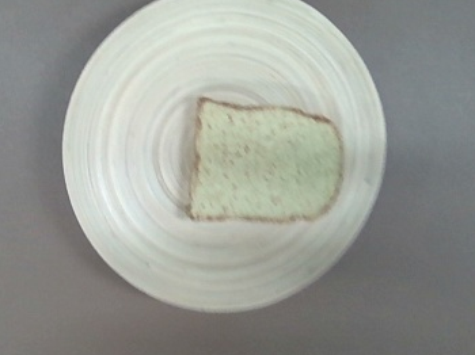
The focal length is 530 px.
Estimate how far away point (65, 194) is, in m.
0.522
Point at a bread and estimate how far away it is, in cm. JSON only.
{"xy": [269, 163], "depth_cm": 50.0}
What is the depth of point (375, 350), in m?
0.590
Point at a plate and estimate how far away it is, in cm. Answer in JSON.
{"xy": [244, 45], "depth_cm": 48.6}
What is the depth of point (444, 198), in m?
0.564
